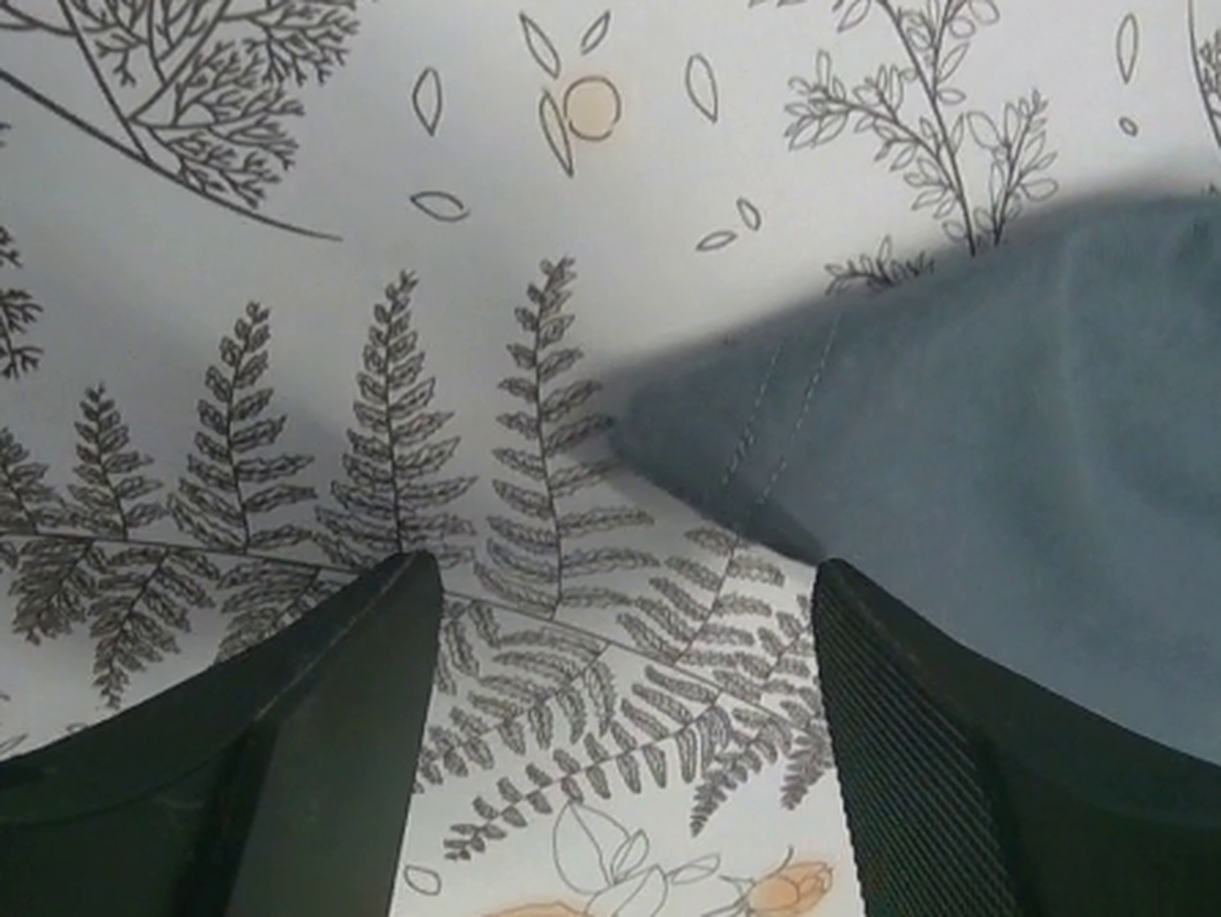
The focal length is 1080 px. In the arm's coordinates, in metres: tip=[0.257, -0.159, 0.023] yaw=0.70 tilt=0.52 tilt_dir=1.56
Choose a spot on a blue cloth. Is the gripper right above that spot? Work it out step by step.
Blue cloth: at (1184, 455)
Spot straight below the gripper: (591, 544)
Offset right in the image ≈ 0.101 m
Offset up in the image ≈ 0.002 m
Image right, in the arm's axes = (cos(yaw), sin(yaw)) = (cos(0.70), sin(0.70)) = (0.765, 0.644)
Image up, in the arm's axes = (-sin(yaw), cos(yaw)) = (-0.644, 0.765)
Move = offset right × image right + offset up × image up = 0.101 × (0.765, 0.644) + 0.002 × (-0.644, 0.765) = (0.076, 0.067) m
New position = tip + move = (0.257, -0.159) + (0.076, 0.067) = (0.333, -0.092) m
Distance to move = √(0.076² + 0.067²) = 0.101 m
Lined up (within 0.02 m)? 0.101 ≥ 0.02, so no
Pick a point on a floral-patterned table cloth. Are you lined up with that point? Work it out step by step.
Floral-patterned table cloth: at (258, 149)
Spot straight below the gripper: (591, 544)
Offset right in the image ≈ -0.038 m
Offset up in the image ≈ 0.059 m
Image right, in the arm's axes = (cos(yaw), sin(yaw)) = (cos(0.70), sin(0.70)) = (0.765, 0.644)
Image up, in the arm's axes = (-sin(yaw), cos(yaw)) = (-0.644, 0.765)
Move = offset right × image right + offset up × image up = -0.038 × (0.765, 0.644) + 0.059 × (-0.644, 0.765) = (-0.067, 0.021) m
New position = tip + move = (0.257, -0.159) + (-0.067, 0.021) = (0.190, -0.138) m
Distance to move = √((-0.067)² + 0.021²) = 0.070 m
Lined up (within 0.02 m)? 0.070 ≥ 0.02, so no
